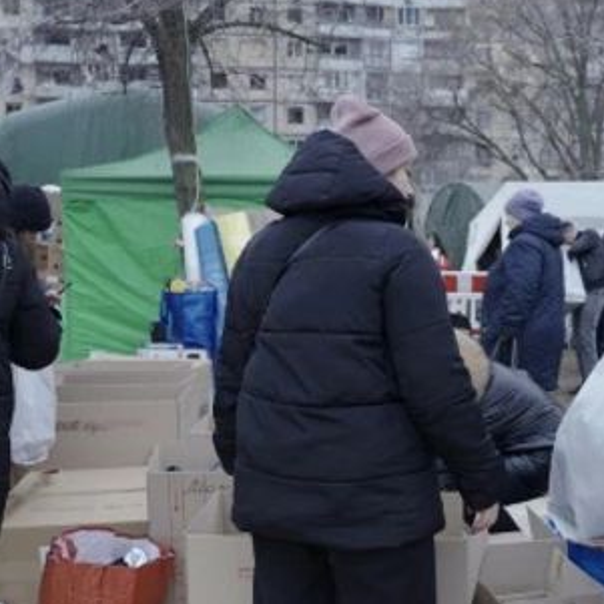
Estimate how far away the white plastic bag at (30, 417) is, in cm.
360.5
